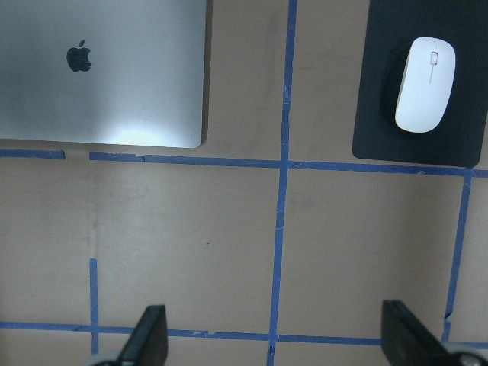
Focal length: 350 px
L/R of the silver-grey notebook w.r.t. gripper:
left
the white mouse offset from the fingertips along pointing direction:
10.8 inches
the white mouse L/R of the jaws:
right
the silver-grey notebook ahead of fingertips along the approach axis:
11.5 inches
